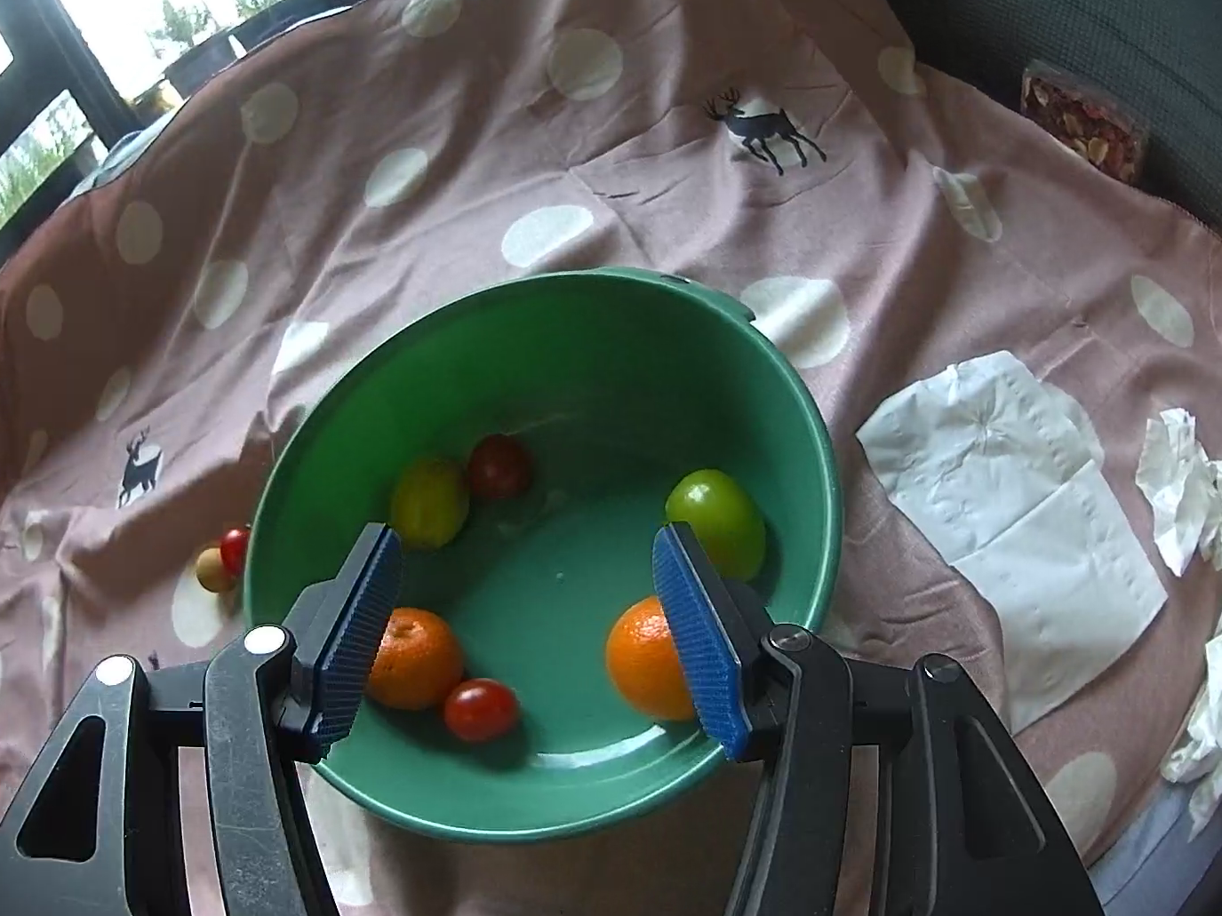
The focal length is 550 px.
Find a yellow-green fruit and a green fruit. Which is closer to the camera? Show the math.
Yellow-green fruit: pixel (429, 500), depth ≈ 22.9 cm
Green fruit: pixel (718, 519), depth ≈ 18.1 cm
Compare the depths: 18.1 < 22.9
Closer to the camera: green fruit
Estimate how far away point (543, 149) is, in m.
0.43
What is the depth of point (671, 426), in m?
0.23
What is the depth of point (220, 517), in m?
0.30
